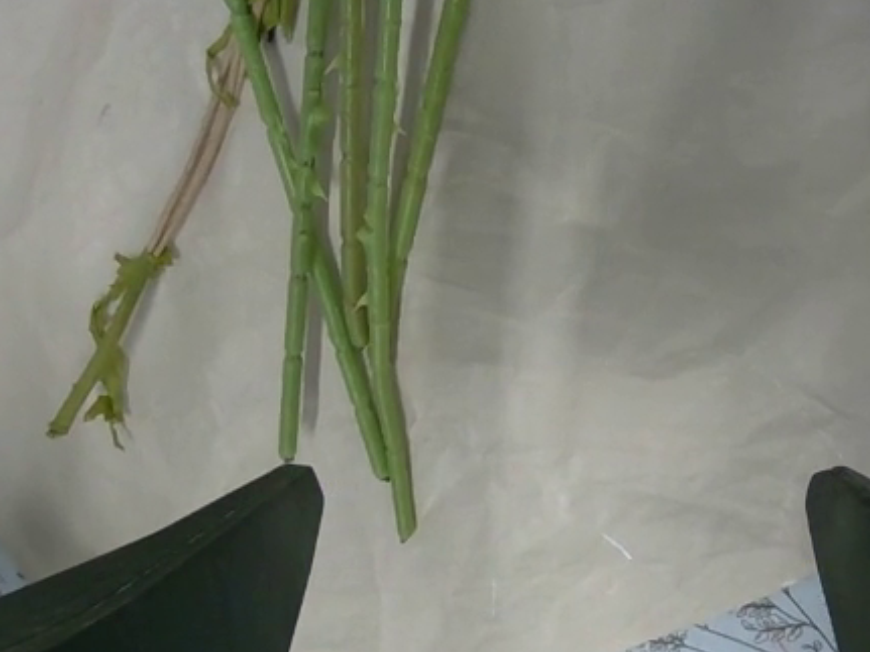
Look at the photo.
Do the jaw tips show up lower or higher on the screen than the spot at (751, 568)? The jaw tips are higher in the shot.
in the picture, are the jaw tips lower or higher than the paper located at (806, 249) The jaw tips are lower in the picture.
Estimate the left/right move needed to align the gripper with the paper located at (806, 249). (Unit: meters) Around 0.055 m to the right.
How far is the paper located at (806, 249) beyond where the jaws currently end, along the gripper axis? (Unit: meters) The paper located at (806, 249) is 0.067 m ahead.
